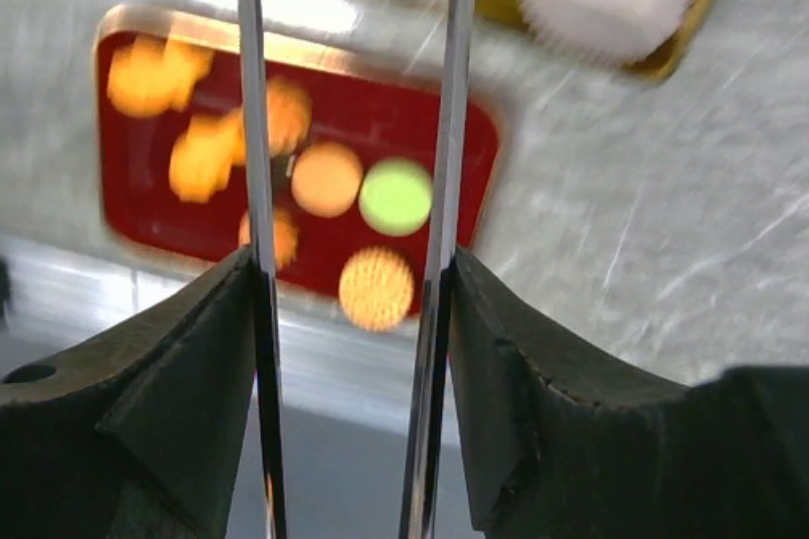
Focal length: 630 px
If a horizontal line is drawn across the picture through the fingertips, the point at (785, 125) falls above it.
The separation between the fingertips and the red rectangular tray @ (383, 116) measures 0.23 m.
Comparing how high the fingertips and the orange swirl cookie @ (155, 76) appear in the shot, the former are lower.
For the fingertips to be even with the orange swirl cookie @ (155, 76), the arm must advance 0.20 m.
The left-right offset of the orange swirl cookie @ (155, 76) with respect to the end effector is 0.12 m to the left.
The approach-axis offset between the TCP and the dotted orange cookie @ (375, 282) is 0.13 m.
